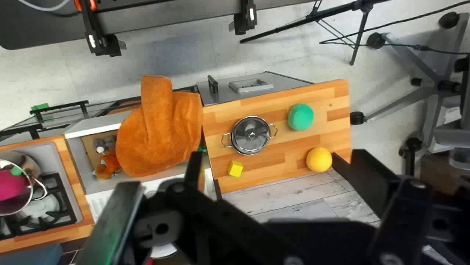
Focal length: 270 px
Based on this photo, what's the distance between the lidded pot at column 250, row 135 and the counter at column 330, row 138? 232 millimetres
Based on this photo, what's the distance between the yellow ball at column 319, row 159 and the green ball at column 300, row 117? 131 millimetres
What's the camera depth reading for the yellow cube? 704 millimetres
How far away from the viewer does the green ball at column 300, row 117 sit? 683 millimetres
To grasp the yellow ball at column 319, row 159, what opening width is needed? 69 millimetres
In this image, is the green ball at column 300, row 117 narrower than 200 millimetres? yes
How far off is the counter from whoever took this picture? 740 millimetres
